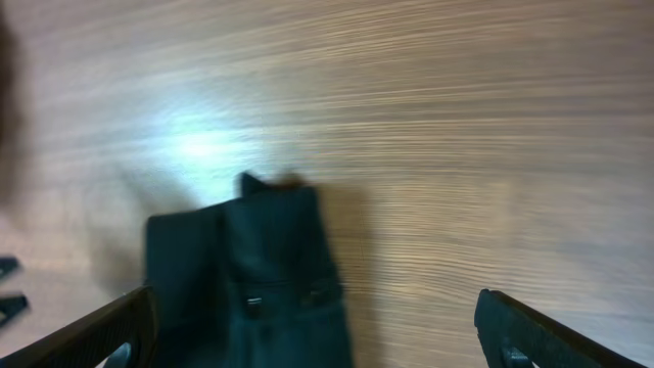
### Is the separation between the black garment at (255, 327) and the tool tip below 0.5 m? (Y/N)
Y

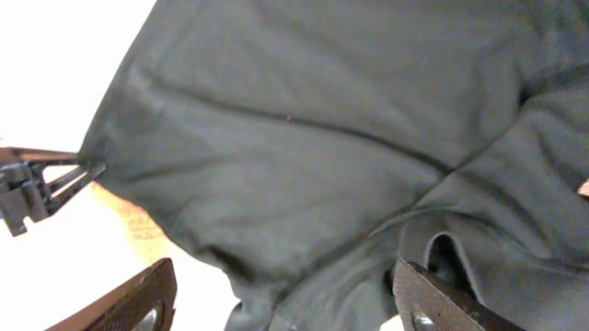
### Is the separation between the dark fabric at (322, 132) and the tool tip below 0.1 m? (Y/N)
N

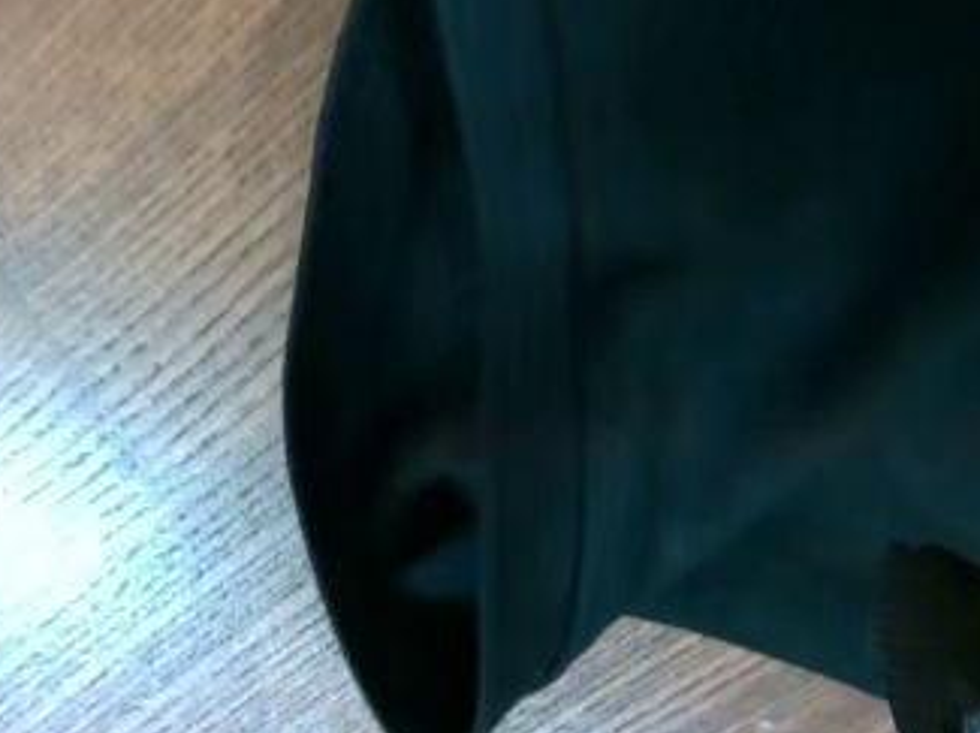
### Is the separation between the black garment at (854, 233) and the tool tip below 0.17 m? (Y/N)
Y

